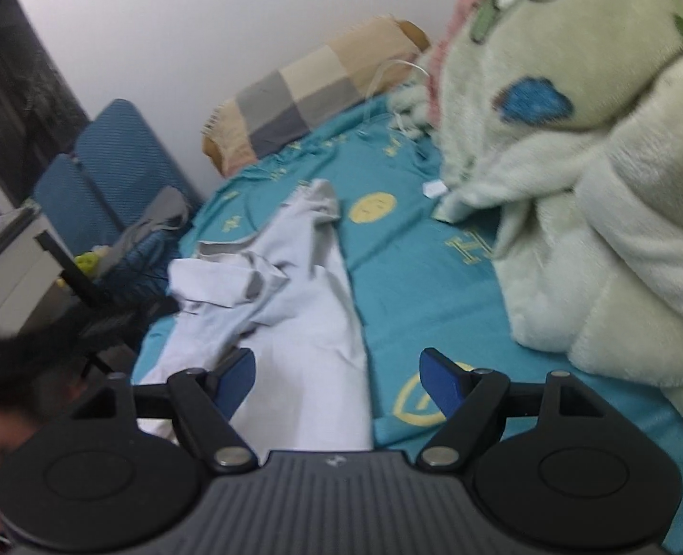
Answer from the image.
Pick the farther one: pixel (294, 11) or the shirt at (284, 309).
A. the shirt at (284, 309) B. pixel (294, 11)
B. pixel (294, 11)
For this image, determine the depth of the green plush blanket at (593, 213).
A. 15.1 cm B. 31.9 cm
A. 15.1 cm
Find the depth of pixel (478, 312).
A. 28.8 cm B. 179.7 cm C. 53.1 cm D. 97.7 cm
A. 28.8 cm
